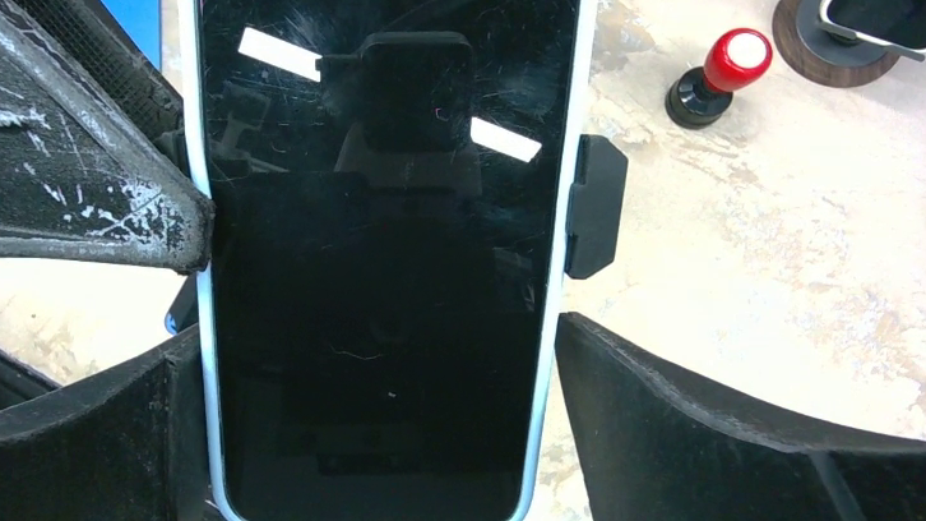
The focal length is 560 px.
When shrinking the frame from the left edge only, which survives the crop longest, the phone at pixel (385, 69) or the red-topped knob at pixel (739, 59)?
the red-topped knob
If a depth cutoff kept only the closer of the red-topped knob and the phone, would the red-topped knob be kept?
no
If this scene were split into depth-ordered layers for compositing, would the layer for the phone sit below the layer for the red-topped knob?
no
Answer true or false: in the wrist camera view, the gripper is to the right of the red-topped knob.
false
